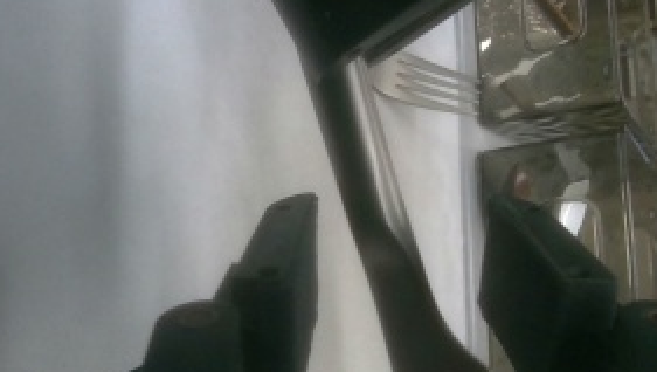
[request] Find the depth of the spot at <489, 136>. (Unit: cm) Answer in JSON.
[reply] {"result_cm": 30.6}
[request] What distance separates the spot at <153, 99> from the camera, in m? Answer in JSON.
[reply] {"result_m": 0.126}
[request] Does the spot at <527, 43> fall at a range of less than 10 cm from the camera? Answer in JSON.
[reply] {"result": false}
